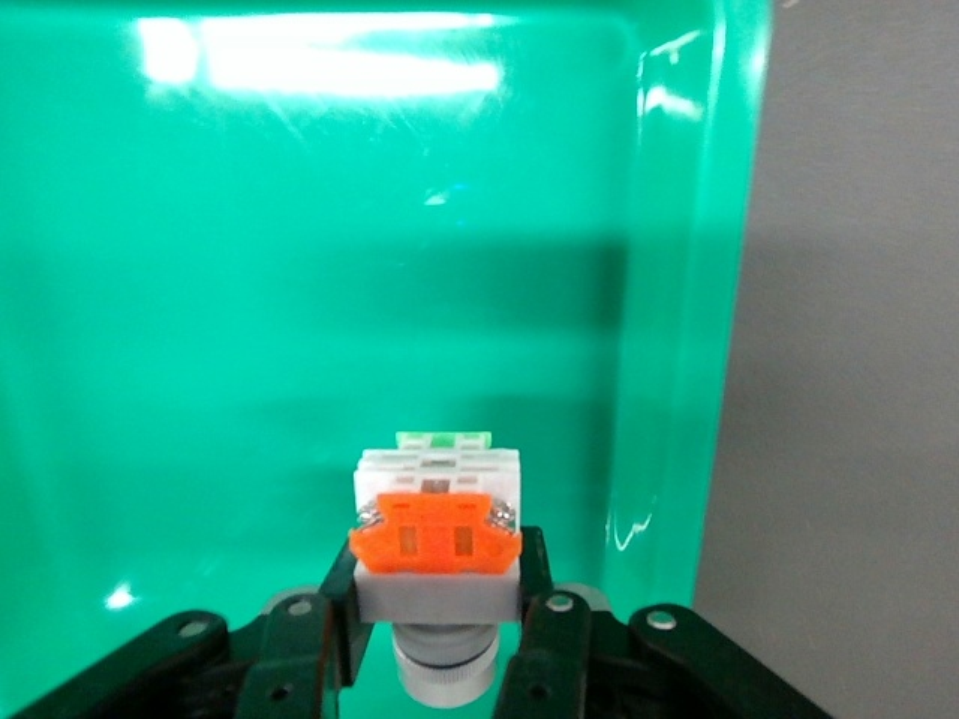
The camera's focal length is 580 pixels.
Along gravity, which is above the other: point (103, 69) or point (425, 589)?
point (425, 589)
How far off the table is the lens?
19.4 cm
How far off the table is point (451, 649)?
8.7 cm
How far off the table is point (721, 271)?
2.9 cm
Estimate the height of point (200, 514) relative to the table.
0.0 cm
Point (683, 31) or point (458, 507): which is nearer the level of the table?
point (683, 31)
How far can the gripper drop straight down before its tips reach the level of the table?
5.8 cm
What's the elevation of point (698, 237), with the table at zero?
2.8 cm
